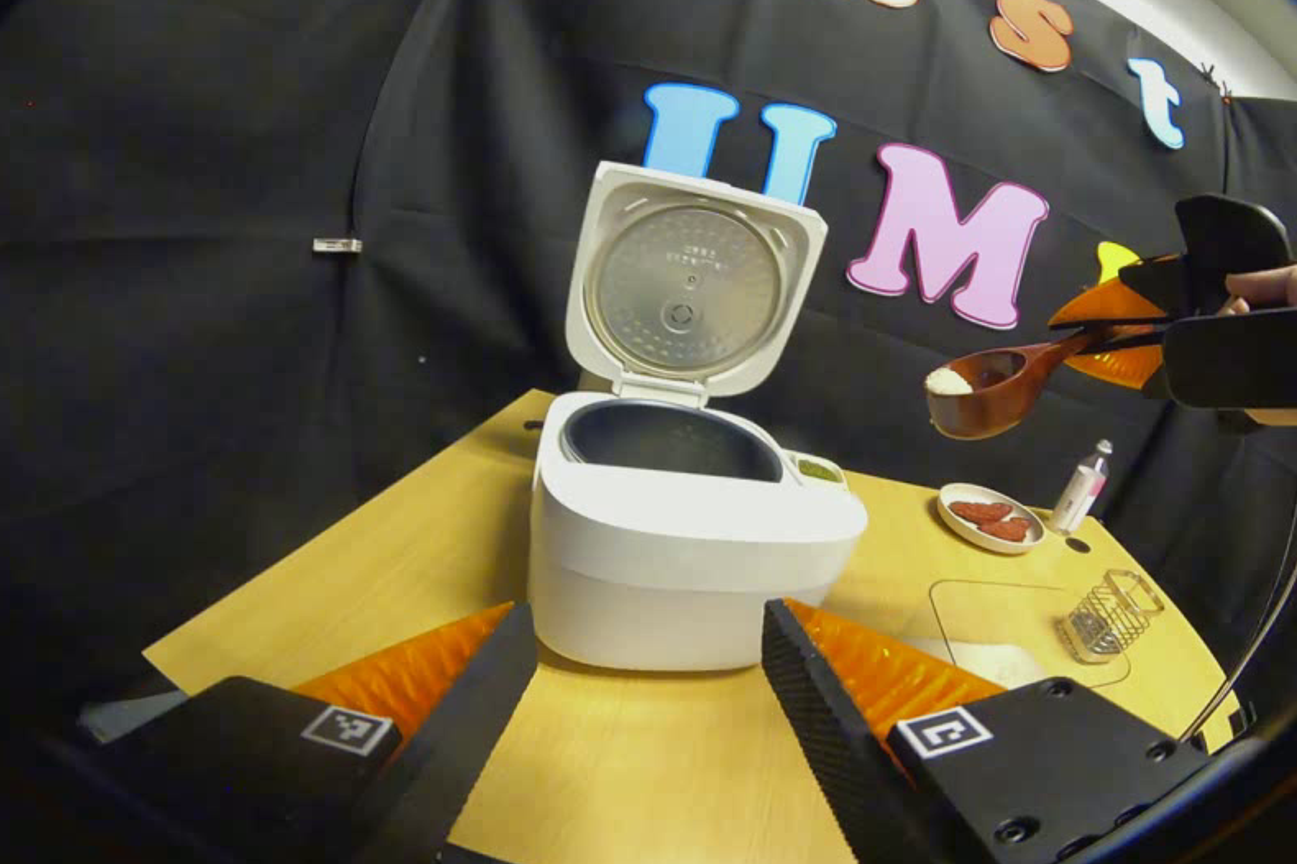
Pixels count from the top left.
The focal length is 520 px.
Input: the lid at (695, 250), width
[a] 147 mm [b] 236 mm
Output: b
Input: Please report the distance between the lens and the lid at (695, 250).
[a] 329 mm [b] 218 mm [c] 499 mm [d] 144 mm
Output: c
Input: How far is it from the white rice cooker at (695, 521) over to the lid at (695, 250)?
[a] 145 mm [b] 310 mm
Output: b
